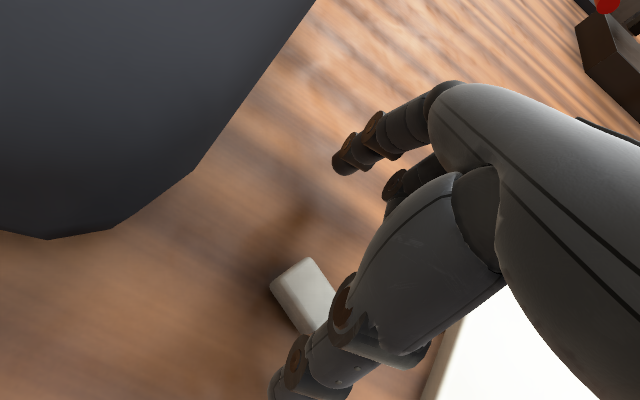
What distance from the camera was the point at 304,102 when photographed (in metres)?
0.252

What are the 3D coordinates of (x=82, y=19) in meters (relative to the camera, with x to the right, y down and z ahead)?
(-0.040, -0.031, 0.065)

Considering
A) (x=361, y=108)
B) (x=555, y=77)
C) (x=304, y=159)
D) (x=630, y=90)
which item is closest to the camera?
(x=304, y=159)

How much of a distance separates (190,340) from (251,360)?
0.091 ft

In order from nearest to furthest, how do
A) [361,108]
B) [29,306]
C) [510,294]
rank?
[29,306] → [510,294] → [361,108]

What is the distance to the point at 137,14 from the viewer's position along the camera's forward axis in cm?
7.2

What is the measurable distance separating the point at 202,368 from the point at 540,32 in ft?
2.207

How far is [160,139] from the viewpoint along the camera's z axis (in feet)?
0.301

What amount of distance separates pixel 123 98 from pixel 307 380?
9.7 centimetres

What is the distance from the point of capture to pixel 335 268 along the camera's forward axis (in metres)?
0.208

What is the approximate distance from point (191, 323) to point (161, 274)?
0.024 m

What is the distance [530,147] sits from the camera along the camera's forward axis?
0.252 ft

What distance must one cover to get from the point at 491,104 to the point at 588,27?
2.544 feet

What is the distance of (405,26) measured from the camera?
1.221ft

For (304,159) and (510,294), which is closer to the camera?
(304,159)

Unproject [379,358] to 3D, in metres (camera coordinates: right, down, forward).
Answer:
(0.017, 0.044, 0.106)

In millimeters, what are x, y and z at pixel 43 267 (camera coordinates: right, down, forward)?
(-103, 25, 142)

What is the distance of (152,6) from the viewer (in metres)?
0.074

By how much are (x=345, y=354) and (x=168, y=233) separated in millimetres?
101

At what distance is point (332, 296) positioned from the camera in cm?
18.0

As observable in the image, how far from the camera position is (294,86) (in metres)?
0.254

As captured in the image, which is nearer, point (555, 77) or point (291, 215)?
point (291, 215)

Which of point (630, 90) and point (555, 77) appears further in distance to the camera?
point (630, 90)
